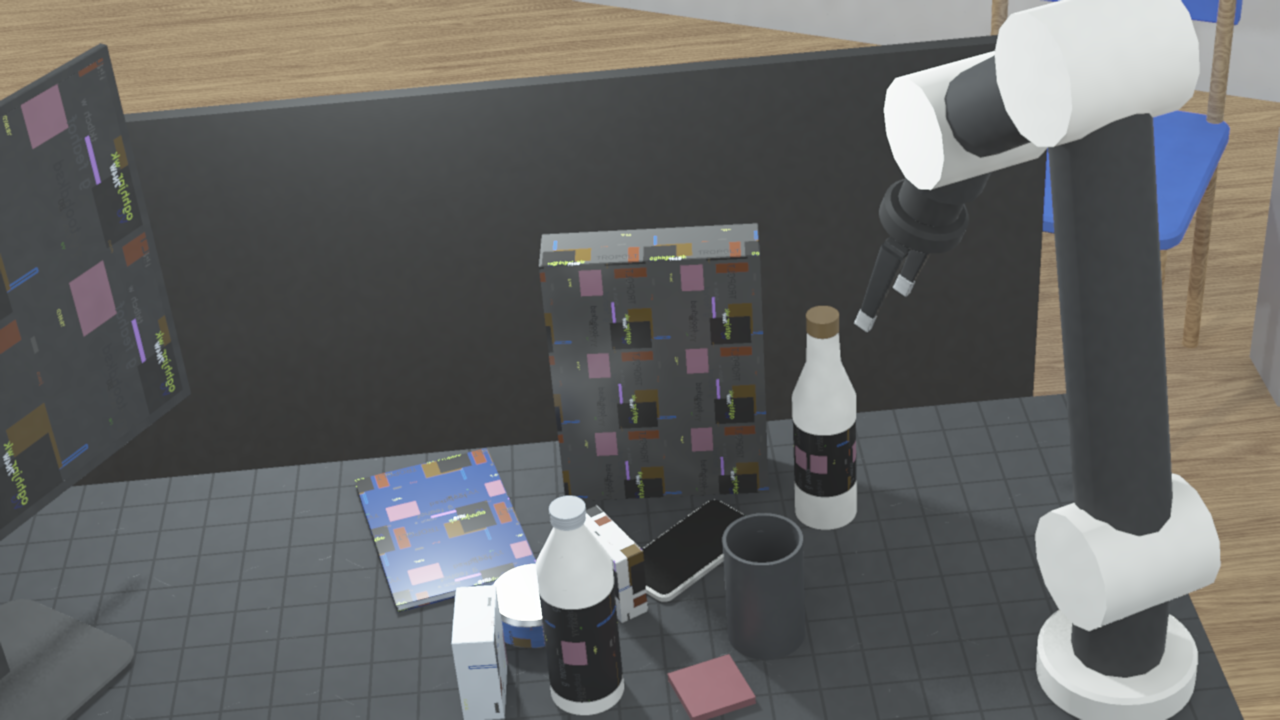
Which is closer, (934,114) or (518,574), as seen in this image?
(934,114)

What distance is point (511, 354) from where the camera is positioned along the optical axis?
2.391 m

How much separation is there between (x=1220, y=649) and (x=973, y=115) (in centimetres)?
158.1

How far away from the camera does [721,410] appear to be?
193.9cm

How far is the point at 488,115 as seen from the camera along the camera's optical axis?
220.8cm

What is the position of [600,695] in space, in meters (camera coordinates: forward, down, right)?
(1.750, 0.293, -0.035)

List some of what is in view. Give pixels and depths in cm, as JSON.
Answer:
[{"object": "book", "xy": [443, 528], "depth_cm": 197.0}, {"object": "box", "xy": [657, 361], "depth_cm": 190.6}]

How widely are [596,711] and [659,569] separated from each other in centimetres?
18.8

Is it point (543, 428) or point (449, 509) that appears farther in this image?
point (543, 428)

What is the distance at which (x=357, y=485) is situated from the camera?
203.6 cm

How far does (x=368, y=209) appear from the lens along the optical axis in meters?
2.265

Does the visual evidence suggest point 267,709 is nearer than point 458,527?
Yes

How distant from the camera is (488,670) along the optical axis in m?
1.728

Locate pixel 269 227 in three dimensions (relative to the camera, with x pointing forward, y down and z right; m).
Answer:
(2.270, -0.150, -0.420)

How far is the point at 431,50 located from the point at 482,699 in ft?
10.819

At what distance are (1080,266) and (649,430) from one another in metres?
0.546

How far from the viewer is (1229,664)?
296.9 centimetres

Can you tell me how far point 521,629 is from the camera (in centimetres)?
181.6
